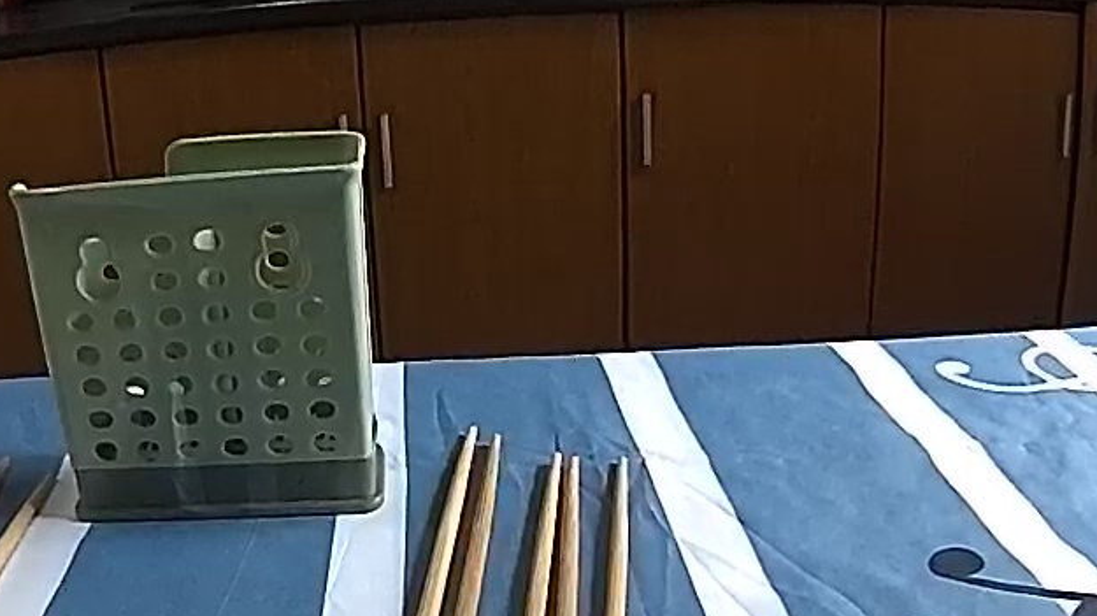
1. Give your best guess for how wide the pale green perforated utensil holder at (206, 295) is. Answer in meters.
The pale green perforated utensil holder at (206, 295): about 0.129 m.
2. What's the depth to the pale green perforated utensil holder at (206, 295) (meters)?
Roughly 0.401 m from the viewpoint.
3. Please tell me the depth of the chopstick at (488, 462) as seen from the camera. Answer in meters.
Around 0.461 m.
